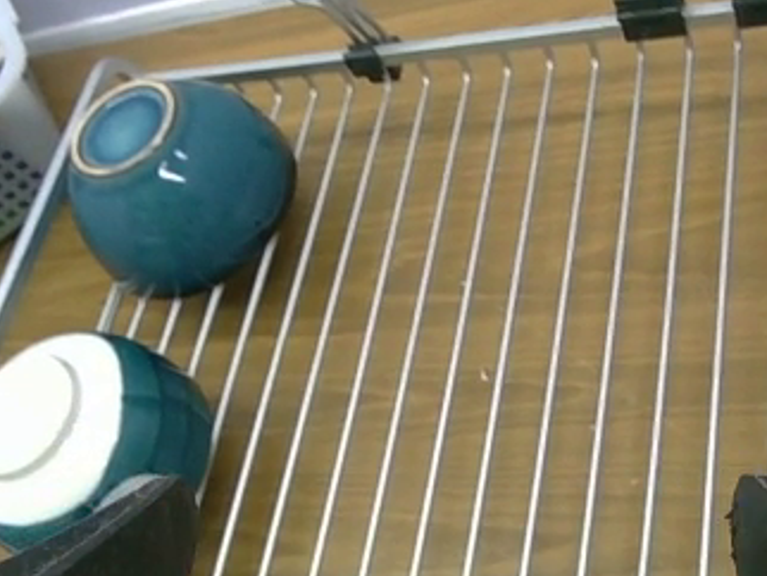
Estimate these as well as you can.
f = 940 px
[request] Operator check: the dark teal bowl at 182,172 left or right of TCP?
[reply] Left.
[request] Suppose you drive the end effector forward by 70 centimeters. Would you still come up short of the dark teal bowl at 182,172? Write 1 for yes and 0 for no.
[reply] 0
